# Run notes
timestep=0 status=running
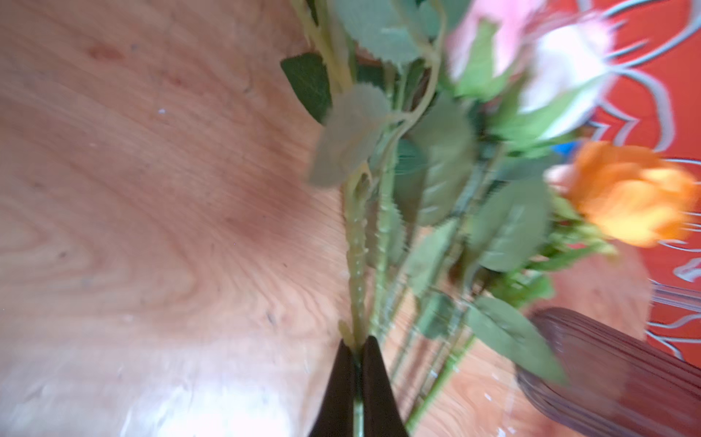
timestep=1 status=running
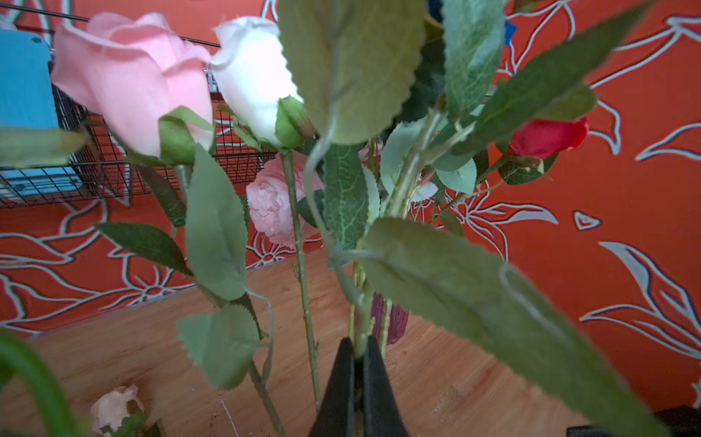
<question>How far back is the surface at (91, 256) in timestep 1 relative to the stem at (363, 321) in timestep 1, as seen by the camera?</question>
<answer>33.4 centimeters</answer>
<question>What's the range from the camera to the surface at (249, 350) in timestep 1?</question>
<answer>12.0 centimeters</answer>
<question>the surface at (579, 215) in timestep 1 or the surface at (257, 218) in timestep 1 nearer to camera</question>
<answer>The surface at (257, 218) in timestep 1</answer>
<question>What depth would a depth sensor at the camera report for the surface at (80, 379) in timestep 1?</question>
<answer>36.3 centimeters</answer>
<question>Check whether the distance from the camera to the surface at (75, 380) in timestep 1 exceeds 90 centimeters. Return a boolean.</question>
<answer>False</answer>
